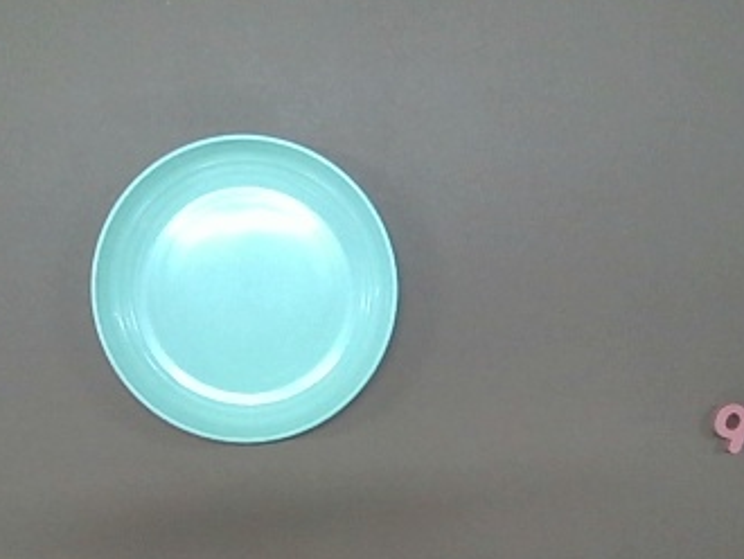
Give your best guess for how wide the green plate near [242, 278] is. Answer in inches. 7.7 inches.
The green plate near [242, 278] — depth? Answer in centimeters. 58.5 centimeters.
